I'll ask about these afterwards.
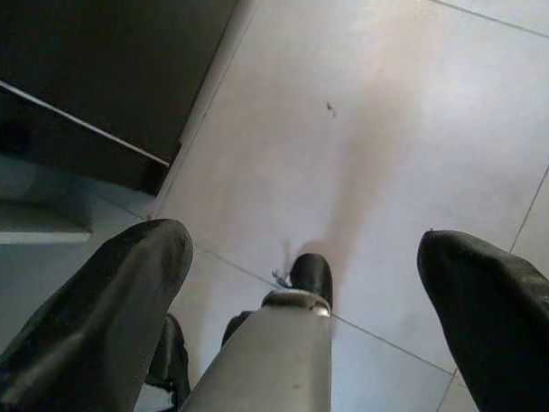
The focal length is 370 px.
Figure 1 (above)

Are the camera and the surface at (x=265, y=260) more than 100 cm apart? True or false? false
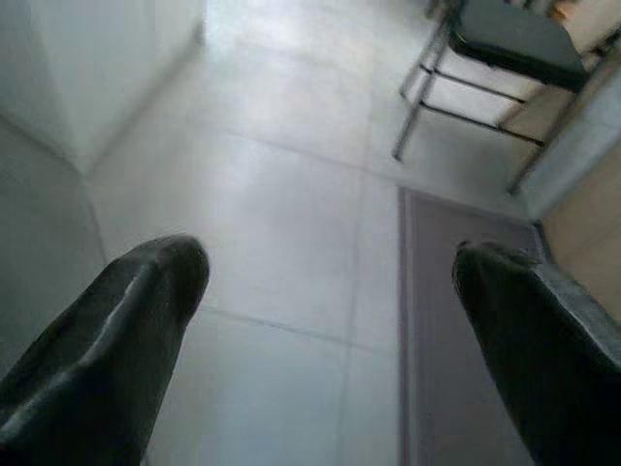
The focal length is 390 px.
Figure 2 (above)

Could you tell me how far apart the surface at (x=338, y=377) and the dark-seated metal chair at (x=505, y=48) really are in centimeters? 94.1 cm
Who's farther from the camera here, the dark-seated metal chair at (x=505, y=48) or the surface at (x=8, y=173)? the dark-seated metal chair at (x=505, y=48)
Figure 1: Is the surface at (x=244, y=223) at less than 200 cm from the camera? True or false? true
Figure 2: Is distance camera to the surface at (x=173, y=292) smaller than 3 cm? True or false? false
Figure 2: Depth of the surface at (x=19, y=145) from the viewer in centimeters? 84.4 cm
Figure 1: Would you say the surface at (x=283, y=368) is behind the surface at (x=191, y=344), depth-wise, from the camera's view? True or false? false
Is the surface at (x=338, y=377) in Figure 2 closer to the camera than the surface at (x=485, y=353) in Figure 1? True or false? false
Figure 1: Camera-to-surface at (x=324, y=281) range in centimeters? 60.6 cm
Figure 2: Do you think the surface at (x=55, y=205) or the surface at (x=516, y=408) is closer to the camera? the surface at (x=516, y=408)
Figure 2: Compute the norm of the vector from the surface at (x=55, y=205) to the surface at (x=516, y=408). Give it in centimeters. 98.2 cm
